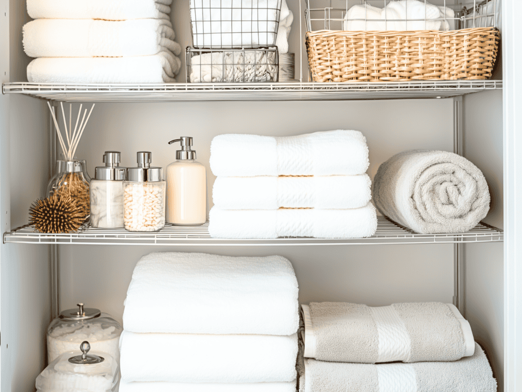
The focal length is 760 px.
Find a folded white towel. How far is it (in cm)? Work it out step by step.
Position in the image: (207, 357)
Edges: (121, 357), (295, 358)
Span in the image = √((295 - 121)² + (358 - 357)²) = 174 px
Physical span ≈ 33.1 cm
Distance from the camera = focal length × physical span / span in the image = 760 × 33.1 / 174 = 144.6 cm
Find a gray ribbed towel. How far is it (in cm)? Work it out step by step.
Position in the image: (386, 332)
Edges: (305, 330), (472, 335)
Span in the image = √((472 - 305)² + (335 - 330)²) = 167 px
Physical span ≈ 32.8 cm
Distance from the camera = focal length × physical span / span in the image = 760 × 32.8 / 167 = 149.3 cm
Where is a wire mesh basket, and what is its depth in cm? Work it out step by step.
Position in the image: (232, 66)
Edges: (187, 66), (278, 65)
Span in the image = √((278 - 187)² + (66 - 65)²) = 91 px
Physical span ≈ 17.7 cm
Distance from the camera = focal length × physical span / span in the image = 760 × 17.7 / 91 = 147.8 cm
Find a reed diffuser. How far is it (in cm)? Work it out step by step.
Position in the image: (71, 166)
Edges: (70, 104), (83, 218)
Span in the image = √((83 - 70)² + (218 - 104)²) = 115 px
Physical span ≈ 23.0 cm
Distance from the camera = focal length × physical span / span in the image = 760 × 23.0 / 115 = 152.0 cm
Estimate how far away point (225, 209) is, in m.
1.433
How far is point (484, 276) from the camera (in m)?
1.560
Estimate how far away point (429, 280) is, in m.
1.699
